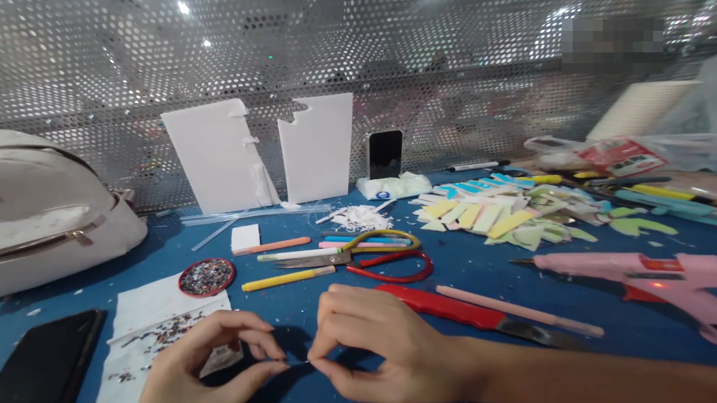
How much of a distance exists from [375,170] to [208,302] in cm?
62.6

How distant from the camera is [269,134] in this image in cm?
40.8

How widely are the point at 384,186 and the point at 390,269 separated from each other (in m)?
0.233

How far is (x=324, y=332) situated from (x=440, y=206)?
1.121 feet

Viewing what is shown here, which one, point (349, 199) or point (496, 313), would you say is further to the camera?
point (349, 199)

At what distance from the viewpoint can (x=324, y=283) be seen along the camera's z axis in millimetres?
288

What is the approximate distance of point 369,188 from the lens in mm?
485

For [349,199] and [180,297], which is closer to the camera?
[180,297]

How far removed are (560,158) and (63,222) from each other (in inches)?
34.67

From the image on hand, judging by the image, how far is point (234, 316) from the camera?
0.153 m

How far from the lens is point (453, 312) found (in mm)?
263

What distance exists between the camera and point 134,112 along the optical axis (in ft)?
0.892

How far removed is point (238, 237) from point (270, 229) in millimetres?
58

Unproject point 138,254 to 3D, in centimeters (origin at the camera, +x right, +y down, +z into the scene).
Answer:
(-35.9, 12.1, 28.1)

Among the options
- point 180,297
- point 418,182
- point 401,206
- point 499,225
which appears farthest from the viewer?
point 418,182

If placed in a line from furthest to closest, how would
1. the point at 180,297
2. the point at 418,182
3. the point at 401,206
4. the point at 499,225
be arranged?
the point at 418,182, the point at 401,206, the point at 499,225, the point at 180,297

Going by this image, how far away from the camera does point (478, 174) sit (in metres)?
0.646

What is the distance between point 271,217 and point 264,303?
20.2 cm

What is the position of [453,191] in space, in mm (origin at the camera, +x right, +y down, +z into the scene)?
(159, -24, 476)

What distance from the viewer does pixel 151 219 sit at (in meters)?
0.360

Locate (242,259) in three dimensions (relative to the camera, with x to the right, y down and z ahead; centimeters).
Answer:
(-16.8, 11.6, 29.7)

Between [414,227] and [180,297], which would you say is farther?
[414,227]

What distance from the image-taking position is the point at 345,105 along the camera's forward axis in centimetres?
40.7
